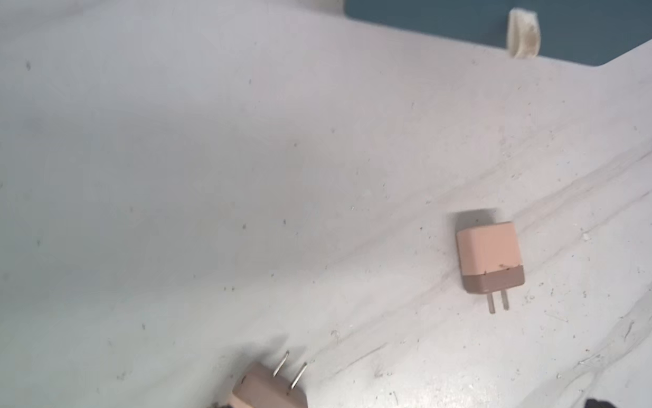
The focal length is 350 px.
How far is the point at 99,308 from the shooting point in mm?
224

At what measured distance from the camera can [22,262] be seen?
0.22 m

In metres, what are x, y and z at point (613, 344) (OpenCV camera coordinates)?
(0.256, 0.118, 0.269)

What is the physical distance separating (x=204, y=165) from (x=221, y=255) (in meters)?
0.05

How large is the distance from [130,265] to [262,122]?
4.30 inches

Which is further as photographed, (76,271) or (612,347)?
(612,347)

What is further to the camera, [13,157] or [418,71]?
[418,71]

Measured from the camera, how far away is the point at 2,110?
231 mm

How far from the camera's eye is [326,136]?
255 millimetres

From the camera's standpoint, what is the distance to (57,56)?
239mm

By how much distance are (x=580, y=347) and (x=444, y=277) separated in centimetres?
14.3

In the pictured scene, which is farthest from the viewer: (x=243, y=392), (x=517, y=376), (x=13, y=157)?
(x=517, y=376)

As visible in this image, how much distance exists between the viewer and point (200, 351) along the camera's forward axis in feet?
0.75

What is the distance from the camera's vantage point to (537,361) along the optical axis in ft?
0.84

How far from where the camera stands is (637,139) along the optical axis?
0.30 metres

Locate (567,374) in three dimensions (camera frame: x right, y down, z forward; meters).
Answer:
(0.201, 0.134, 0.259)

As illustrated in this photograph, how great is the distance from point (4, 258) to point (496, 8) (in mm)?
281

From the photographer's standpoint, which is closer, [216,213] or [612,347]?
[216,213]

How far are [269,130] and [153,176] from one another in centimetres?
7.2

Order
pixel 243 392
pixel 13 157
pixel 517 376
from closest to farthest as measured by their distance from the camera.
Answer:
pixel 243 392
pixel 13 157
pixel 517 376

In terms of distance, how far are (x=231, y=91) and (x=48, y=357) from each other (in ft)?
0.55

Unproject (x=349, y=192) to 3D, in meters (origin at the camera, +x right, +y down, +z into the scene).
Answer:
(0.019, -0.008, 0.252)

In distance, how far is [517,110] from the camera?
0.924ft
